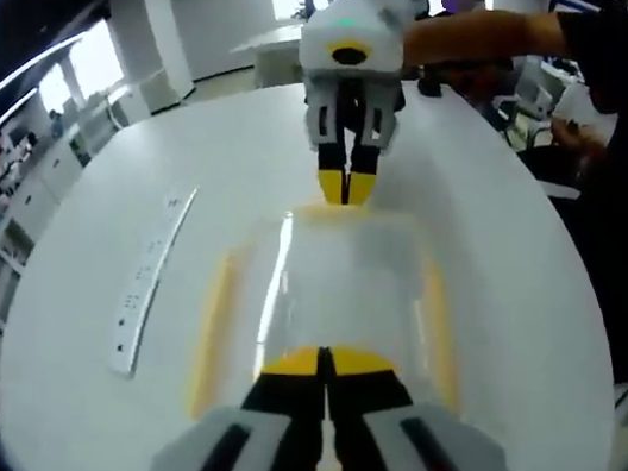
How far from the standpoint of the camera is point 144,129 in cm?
63.8

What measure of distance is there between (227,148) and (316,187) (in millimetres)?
220

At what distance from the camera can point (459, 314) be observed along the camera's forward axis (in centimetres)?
20.1

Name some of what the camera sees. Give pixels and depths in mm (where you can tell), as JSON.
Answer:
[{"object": "white power strip", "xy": [149, 276], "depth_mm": 268}, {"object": "clear storage box", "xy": [341, 286]}, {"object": "round white table", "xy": [81, 400]}]

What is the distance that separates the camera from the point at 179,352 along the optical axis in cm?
20.7

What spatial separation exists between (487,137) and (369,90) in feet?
1.21

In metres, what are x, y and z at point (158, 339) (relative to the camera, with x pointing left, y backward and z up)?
(0.168, -0.215, -0.112)

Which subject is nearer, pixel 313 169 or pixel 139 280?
pixel 139 280

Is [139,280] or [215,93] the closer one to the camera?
[139,280]

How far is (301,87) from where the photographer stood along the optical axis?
0.61m

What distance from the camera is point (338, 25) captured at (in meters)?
0.12

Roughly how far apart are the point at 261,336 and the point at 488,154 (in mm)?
450

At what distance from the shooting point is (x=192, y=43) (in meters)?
3.24

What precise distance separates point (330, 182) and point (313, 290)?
105 millimetres

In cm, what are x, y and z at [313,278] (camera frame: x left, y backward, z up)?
(0.1, -24.7, -4.3)

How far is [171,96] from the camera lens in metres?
3.06

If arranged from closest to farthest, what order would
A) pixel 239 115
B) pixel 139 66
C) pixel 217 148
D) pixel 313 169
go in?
pixel 313 169, pixel 217 148, pixel 239 115, pixel 139 66

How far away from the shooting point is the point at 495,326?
0.605ft
